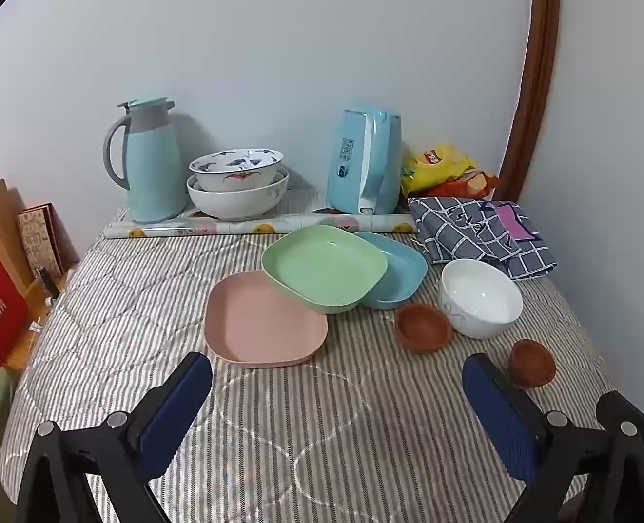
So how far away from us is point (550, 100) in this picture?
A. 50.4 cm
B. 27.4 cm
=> A
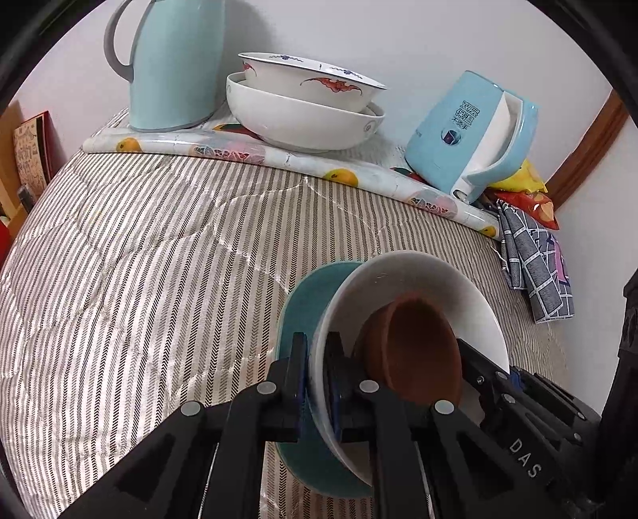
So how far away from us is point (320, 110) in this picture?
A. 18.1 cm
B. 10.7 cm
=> A
